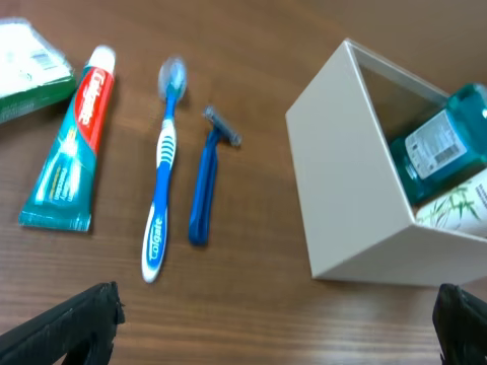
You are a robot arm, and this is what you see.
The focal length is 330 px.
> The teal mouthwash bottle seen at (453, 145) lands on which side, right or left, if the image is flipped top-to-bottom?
Right.
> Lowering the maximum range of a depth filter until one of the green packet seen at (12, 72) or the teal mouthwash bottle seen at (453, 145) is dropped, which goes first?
The teal mouthwash bottle.
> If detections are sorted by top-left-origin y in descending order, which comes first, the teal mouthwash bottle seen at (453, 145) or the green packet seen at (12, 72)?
The teal mouthwash bottle.
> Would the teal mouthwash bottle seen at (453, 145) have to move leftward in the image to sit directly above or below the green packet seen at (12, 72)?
Yes.
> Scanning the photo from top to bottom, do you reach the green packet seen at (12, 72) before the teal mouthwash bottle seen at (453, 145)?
Yes.
